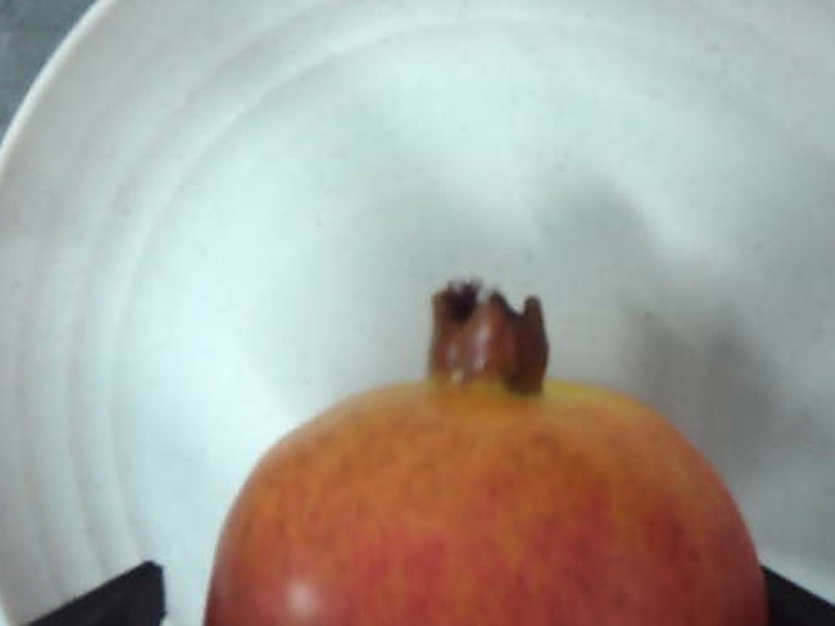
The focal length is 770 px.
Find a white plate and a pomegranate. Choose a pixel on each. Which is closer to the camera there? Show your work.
White plate: at (228, 250), depth ≈ 14.7 cm
Pomegranate: at (483, 589), depth ≈ 7.6 cm
Compare the depths: 7.6 < 14.7
Closer to the camera: pomegranate
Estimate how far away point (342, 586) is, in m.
0.08
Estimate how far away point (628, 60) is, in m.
0.12
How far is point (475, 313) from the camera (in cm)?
9.9
